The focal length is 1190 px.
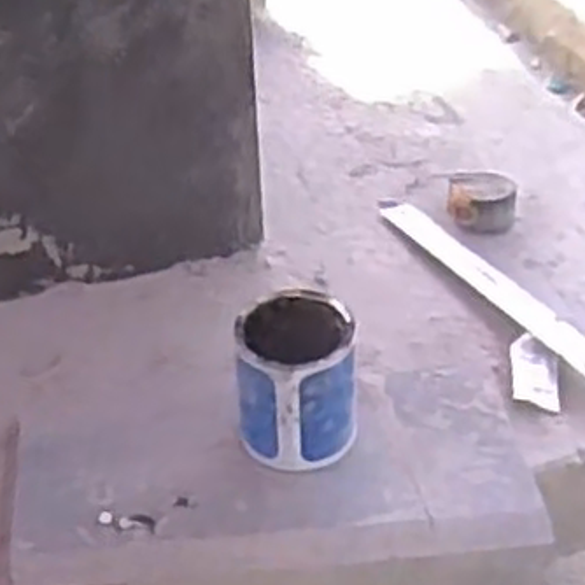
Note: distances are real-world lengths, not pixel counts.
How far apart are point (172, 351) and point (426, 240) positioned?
30.3 centimetres

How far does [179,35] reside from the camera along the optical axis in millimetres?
1112

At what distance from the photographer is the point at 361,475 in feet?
3.285

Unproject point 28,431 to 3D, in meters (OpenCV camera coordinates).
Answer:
(-0.242, 0.128, 1.071)

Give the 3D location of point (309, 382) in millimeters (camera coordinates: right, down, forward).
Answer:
(13, 73, 959)

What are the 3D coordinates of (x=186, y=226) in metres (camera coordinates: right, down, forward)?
(-0.111, -0.068, 1.232)

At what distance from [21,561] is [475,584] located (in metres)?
1.014

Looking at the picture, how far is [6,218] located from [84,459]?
0.924ft

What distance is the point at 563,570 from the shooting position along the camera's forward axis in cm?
181.8

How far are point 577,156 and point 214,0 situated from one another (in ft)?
1.671

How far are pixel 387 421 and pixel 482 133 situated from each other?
0.536 metres

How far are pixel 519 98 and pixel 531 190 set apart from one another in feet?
0.644

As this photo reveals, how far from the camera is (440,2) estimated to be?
180.8 centimetres

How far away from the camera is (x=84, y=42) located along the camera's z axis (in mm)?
1096

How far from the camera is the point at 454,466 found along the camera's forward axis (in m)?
1.006

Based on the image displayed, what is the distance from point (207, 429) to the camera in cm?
107.6

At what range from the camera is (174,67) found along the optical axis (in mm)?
1126

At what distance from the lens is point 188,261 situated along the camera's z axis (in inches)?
50.37
